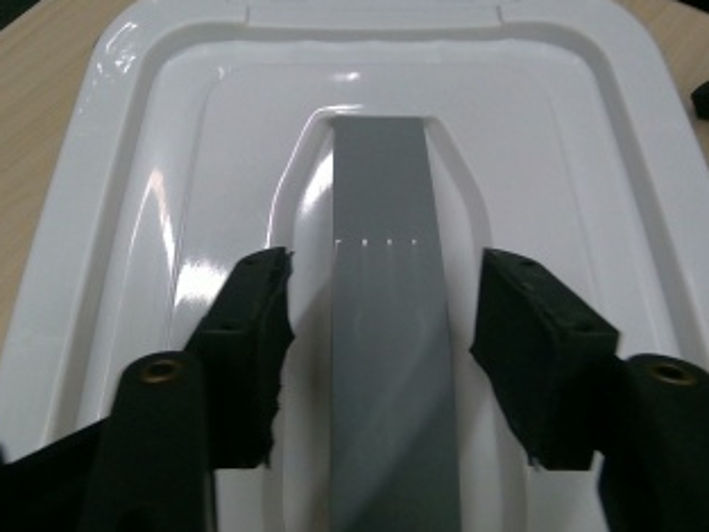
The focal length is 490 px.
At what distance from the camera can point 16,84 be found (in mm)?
309

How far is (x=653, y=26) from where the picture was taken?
34.1 centimetres

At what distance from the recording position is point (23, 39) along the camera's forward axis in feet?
1.066

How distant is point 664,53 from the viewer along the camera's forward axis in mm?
331

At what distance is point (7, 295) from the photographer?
253 millimetres

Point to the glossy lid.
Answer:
(177,220)

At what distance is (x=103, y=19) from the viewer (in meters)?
0.334

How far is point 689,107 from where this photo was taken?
313 mm
